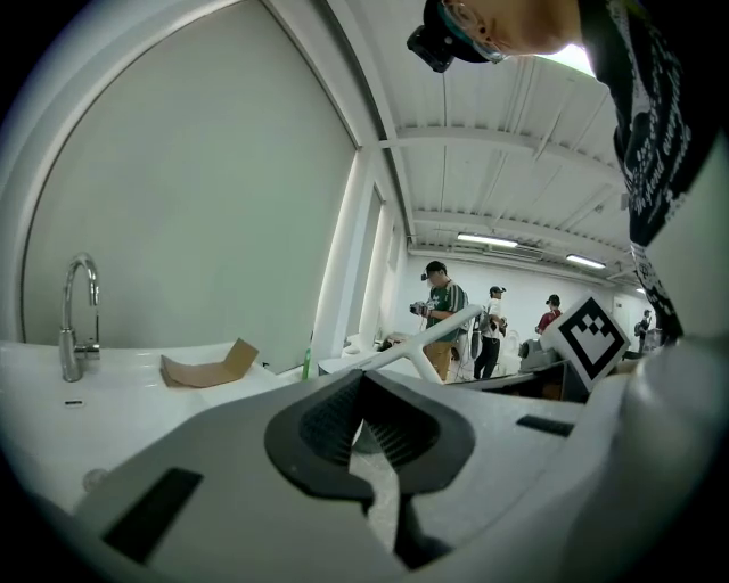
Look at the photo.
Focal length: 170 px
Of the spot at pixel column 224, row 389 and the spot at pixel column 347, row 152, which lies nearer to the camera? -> The spot at pixel column 224, row 389
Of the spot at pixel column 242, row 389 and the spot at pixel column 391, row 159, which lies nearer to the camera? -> The spot at pixel column 242, row 389
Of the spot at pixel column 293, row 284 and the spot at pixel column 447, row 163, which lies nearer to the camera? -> The spot at pixel column 293, row 284
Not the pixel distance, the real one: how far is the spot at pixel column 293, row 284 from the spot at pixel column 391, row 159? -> Approx. 6.1 feet
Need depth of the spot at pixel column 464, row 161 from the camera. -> Approx. 5.0 feet
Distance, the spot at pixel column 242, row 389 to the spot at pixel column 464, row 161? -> Approx. 8.4 feet
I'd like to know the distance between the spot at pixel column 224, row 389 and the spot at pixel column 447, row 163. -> Approx. 8.4 feet
